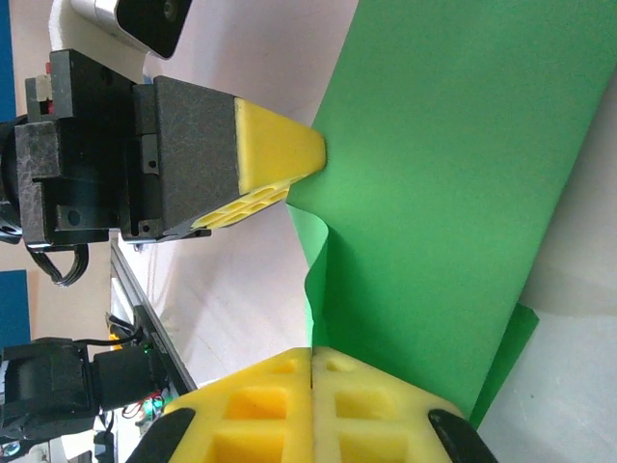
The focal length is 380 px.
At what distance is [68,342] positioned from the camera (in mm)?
380

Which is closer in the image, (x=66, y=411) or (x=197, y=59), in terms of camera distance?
(x=197, y=59)

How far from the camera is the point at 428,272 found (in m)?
0.125

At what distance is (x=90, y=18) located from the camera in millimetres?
154

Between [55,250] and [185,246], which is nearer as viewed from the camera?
[55,250]

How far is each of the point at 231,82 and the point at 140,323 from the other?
352 millimetres

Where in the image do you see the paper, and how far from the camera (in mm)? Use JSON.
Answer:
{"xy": [453, 174], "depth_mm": 121}

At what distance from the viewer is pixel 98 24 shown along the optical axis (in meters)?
0.155

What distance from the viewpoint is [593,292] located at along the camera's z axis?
9.7 cm

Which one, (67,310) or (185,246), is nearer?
(185,246)

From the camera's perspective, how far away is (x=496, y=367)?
0.115 m

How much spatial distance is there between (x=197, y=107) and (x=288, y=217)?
0.087 m

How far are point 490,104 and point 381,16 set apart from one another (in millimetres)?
62

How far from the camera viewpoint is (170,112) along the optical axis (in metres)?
0.141

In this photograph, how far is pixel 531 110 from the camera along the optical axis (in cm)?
10.5

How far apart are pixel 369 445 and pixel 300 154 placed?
11.0 centimetres

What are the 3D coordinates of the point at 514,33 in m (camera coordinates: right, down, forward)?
(0.060, -0.057, 0.108)

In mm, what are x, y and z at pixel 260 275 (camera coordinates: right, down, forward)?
(-29, 28, 239)
